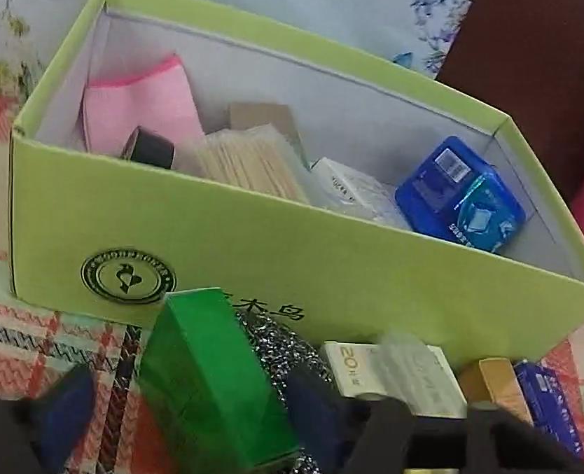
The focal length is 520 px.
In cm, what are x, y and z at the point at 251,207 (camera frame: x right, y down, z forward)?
(-1.3, -1.0, 16.9)

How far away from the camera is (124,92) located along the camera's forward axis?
28.0 cm

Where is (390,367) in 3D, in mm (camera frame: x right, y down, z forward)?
(44, 56, 219)

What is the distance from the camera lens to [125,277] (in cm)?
19.0

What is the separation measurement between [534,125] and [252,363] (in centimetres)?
31.1

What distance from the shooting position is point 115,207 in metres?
0.164

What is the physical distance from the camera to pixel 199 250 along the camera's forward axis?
182 mm

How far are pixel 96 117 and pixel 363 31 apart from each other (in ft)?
0.556

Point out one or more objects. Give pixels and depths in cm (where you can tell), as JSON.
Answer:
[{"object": "small green box", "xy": [213, 397], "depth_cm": 14.4}, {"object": "blue packet", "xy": [461, 194], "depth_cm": 28.7}, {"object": "white packet", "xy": [353, 187], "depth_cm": 28.5}, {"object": "pink cloth", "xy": [139, 103], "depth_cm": 27.9}, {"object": "shiny wire scrubber", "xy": [279, 341]}]

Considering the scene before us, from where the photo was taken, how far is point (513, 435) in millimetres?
89

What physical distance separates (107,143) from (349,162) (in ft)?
0.530

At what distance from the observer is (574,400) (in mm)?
305

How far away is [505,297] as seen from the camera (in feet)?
0.722

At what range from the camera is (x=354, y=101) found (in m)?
0.322

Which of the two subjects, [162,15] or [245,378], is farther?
[162,15]

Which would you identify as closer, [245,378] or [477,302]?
[245,378]

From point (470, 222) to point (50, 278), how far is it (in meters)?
0.229

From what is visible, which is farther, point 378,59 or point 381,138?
point 381,138
